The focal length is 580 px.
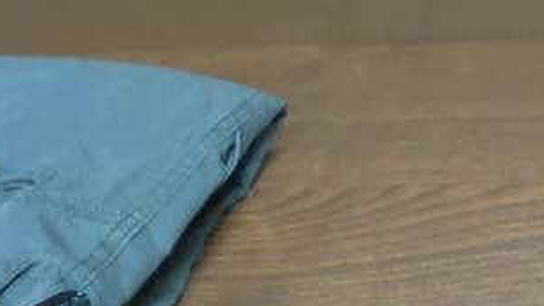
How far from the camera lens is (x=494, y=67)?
20.72 inches

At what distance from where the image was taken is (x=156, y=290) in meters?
0.318

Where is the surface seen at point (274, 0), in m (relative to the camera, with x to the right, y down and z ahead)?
(0.004, -0.154, 0.588)

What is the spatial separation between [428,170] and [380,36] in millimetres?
232

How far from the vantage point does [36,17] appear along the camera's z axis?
639 millimetres

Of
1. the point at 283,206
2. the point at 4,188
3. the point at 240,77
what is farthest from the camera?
the point at 240,77

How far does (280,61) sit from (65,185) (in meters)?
0.307

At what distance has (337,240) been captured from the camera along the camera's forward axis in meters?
0.360

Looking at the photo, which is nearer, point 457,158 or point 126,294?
point 126,294

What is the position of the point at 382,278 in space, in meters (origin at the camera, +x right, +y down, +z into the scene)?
(0.063, 0.071, 0.329)

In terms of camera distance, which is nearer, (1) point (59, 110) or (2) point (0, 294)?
(2) point (0, 294)

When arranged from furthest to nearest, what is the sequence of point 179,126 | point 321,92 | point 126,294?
point 321,92 → point 179,126 → point 126,294

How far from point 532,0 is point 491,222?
304 millimetres

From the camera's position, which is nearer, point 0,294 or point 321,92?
point 0,294

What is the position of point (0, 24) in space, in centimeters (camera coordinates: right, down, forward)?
(-27.5, -13.5, 65.2)

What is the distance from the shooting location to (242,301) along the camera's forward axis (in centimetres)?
33.0

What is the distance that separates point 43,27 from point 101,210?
0.403 metres

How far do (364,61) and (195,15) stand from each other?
0.180 m

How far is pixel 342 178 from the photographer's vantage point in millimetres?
412

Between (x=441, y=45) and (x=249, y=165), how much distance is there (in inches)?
11.23

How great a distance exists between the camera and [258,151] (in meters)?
0.413

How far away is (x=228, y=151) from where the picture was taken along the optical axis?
35.6cm

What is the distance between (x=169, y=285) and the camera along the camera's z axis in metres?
0.326
